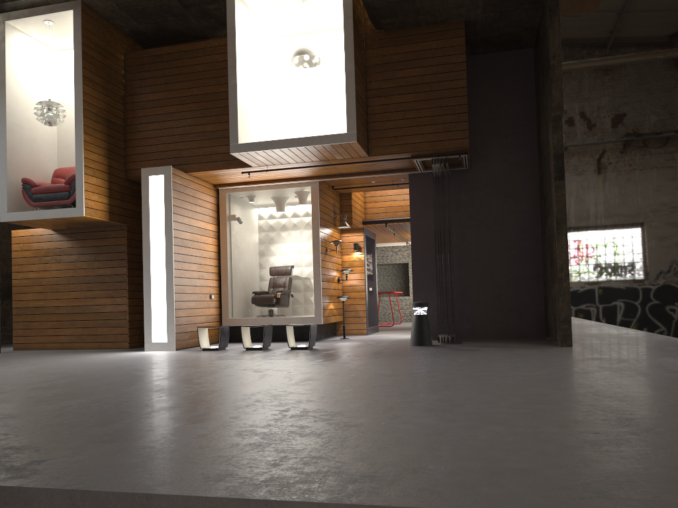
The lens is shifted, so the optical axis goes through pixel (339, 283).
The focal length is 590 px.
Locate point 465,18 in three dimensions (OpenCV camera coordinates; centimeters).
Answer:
(197, -412, 911)

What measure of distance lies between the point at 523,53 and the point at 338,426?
9.10 metres

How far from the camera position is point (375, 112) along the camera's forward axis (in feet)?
31.1

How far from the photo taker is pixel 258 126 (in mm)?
9883

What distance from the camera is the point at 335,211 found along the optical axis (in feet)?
40.1

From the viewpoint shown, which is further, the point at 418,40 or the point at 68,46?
the point at 68,46

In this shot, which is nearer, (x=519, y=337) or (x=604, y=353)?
(x=604, y=353)

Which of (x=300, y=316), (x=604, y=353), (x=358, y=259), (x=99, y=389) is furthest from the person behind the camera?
(x=358, y=259)

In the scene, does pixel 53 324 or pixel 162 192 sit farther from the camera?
pixel 53 324

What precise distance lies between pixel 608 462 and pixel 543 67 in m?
7.82

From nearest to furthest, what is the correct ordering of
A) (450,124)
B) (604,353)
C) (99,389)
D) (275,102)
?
(99,389), (604,353), (450,124), (275,102)

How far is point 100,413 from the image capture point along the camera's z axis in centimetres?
401

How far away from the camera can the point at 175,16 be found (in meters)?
10.2

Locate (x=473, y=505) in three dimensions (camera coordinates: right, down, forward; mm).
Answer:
(461, 763, 2015)

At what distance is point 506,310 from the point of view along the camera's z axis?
10.3 metres

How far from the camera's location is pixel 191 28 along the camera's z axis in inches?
418

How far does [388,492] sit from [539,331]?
339 inches

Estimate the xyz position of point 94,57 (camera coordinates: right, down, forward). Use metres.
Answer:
(-4.09, -3.77, 9.80)

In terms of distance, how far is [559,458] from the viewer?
8.43ft

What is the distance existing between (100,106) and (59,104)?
65 cm

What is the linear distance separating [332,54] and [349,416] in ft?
27.7

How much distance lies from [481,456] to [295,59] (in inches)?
334

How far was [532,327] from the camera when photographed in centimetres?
1016
